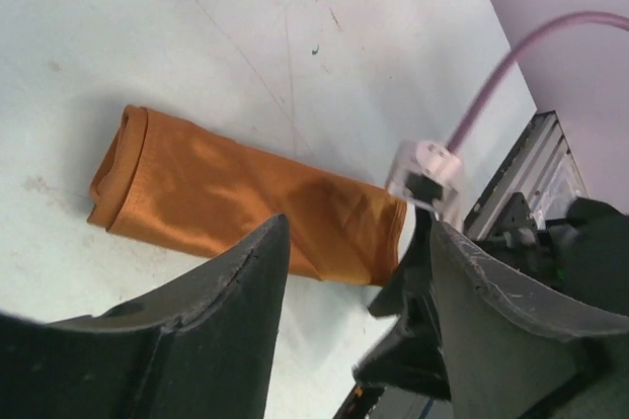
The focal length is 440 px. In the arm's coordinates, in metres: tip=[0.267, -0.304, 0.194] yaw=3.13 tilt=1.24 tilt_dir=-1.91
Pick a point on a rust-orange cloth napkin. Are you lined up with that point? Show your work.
Rust-orange cloth napkin: at (185, 188)
Going straight down, the gripper lands at: (170, 254)
Gap right in the image: about 0.000 m
Gap up in the image: about 0.041 m
Image right, in the arm's axes = (cos(yaw), sin(yaw)) = (cos(3.13), sin(3.13)) = (-1.000, 0.012)
Image up, in the arm's axes = (-sin(yaw), cos(yaw)) = (-0.012, -1.000)
Move = gap right * image right + gap up * image up = 0.000 * (-1.000, 0.012) + 0.041 * (-0.012, -1.000) = (0.000, -0.041) m
Target = tip + move = (0.267, -0.304) + (0.000, -0.041) = (0.267, -0.345) m
Distance to move = sqrt(0.000^2 + (-0.041)^2) = 0.041 m
Lined up (within 0.02 m)? 0.041 >= 0.02, so no
